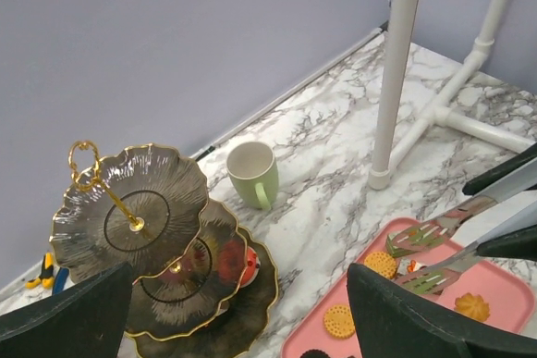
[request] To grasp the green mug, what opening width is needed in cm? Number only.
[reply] 7
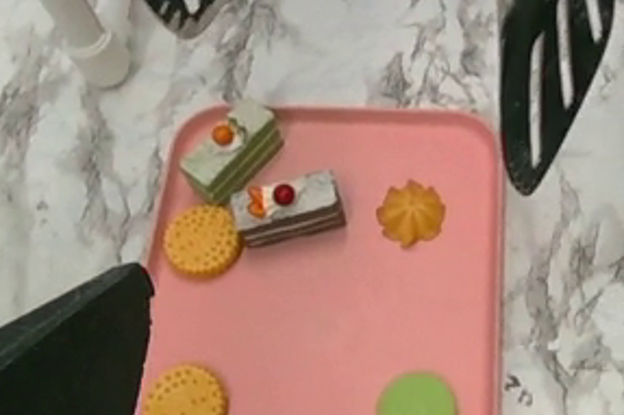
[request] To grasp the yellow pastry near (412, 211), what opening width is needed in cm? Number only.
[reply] 4
